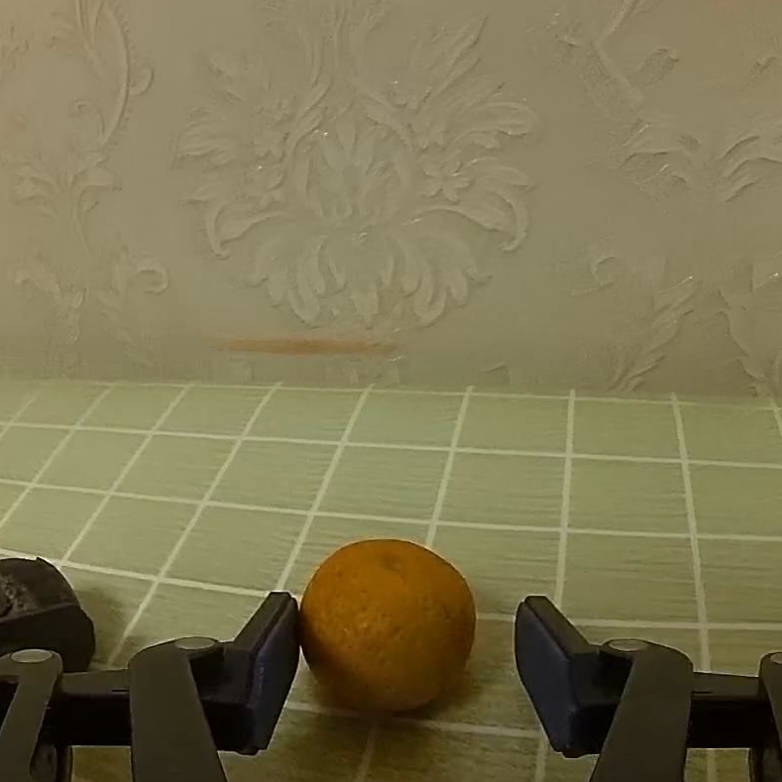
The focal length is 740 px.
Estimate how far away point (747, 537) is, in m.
0.200
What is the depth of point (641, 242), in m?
0.260
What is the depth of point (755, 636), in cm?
17.1
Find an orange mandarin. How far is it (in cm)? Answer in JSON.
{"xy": [389, 622], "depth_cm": 15.0}
